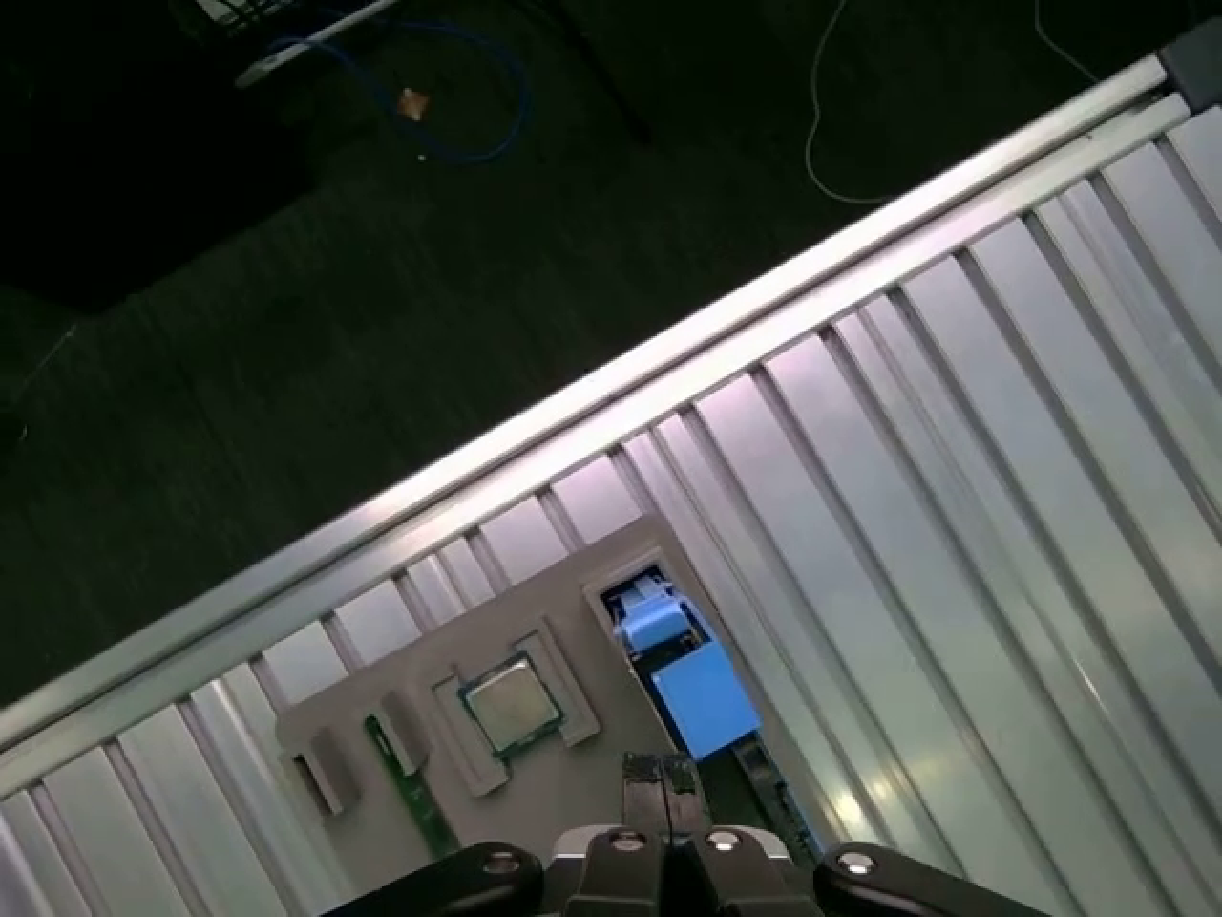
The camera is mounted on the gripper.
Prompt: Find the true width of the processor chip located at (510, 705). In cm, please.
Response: It measures about 3.4 centimeters.

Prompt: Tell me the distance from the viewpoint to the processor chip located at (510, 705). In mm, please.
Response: Somewhere near 338 millimeters.

